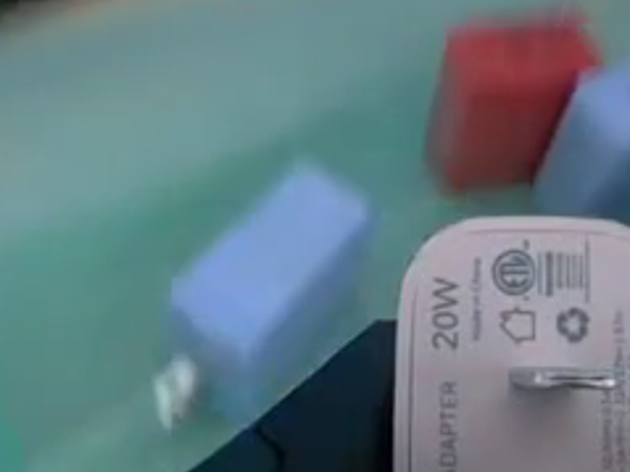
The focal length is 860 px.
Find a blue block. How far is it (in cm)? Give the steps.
Position in the image: (270, 286)
Edge pixels: (199, 365), (365, 200)
Apparent size = √((365 - 199)² + (365 - 200)²) = 234 px
Physical size ≈ 6.0 cm
Depth = focal length × physical size / apparent size = 860 × 6.0 / 234 = 22.1 cm
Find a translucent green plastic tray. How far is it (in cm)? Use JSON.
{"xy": [64, 146], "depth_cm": 27.8}
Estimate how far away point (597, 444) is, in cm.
7.8
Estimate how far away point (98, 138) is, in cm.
28.2
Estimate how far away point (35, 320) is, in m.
0.243
